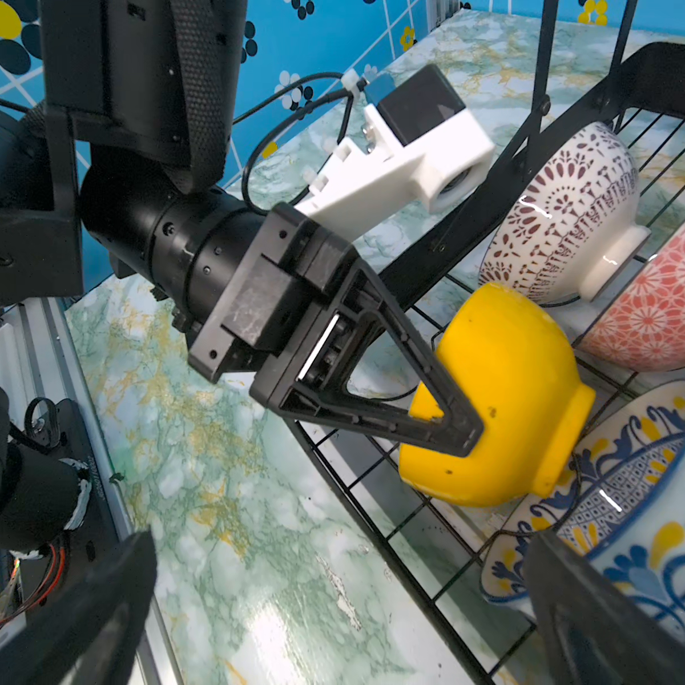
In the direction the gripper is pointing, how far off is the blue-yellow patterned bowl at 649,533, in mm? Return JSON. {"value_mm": 15}
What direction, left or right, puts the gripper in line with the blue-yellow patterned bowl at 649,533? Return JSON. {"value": "right"}
